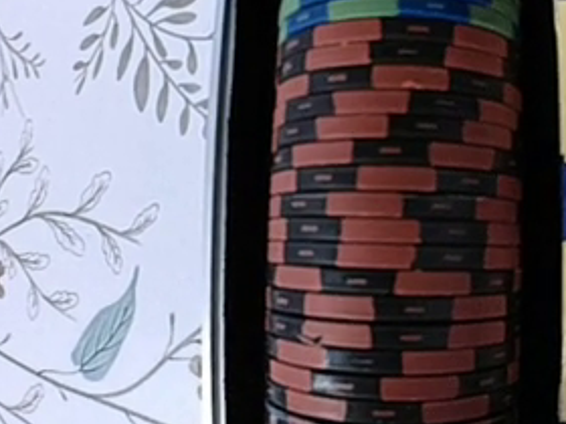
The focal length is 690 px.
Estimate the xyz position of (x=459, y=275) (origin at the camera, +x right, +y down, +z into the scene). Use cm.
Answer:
(2.3, 0.8, 8.8)

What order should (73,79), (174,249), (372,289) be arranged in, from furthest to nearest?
(73,79)
(174,249)
(372,289)

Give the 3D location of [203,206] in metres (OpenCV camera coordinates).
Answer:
(-0.018, -0.001, 0.159)

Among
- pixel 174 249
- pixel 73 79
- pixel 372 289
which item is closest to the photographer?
pixel 372 289

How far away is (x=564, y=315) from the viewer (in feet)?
0.302

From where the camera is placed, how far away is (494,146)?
92 millimetres

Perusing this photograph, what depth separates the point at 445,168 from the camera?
0.089 meters

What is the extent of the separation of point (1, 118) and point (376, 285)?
0.159m

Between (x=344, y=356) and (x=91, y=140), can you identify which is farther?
(x=91, y=140)

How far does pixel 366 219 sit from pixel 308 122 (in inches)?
0.65

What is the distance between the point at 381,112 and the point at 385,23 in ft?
0.041

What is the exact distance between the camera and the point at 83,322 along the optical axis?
0.583 feet

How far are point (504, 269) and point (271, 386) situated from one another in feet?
0.123

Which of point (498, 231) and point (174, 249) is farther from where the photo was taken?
point (174, 249)

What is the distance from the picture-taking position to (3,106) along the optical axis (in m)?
0.205

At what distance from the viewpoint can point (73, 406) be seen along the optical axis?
0.586ft

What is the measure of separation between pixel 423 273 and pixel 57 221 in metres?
0.127

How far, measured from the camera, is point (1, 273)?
0.651 ft

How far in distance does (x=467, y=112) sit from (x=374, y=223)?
20 mm

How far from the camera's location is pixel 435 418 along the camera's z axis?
0.087m

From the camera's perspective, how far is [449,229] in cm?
8.8

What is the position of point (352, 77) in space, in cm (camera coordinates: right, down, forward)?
(0.9, -1.8, 9.2)

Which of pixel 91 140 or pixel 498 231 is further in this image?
pixel 91 140
